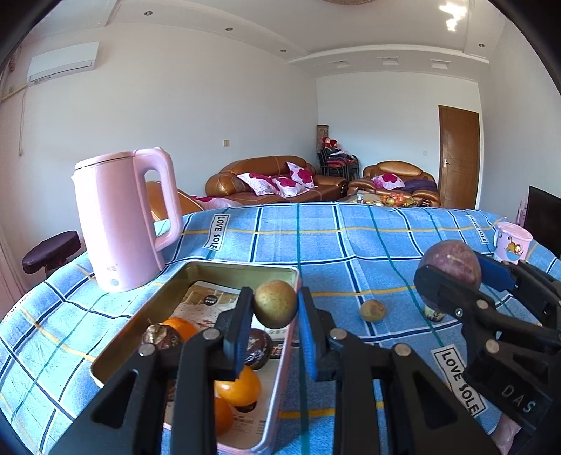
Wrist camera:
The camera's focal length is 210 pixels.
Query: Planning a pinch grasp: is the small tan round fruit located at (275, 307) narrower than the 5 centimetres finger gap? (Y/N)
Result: Y
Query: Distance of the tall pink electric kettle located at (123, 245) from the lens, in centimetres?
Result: 26.9
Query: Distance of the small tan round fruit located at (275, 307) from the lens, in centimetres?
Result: 10.7
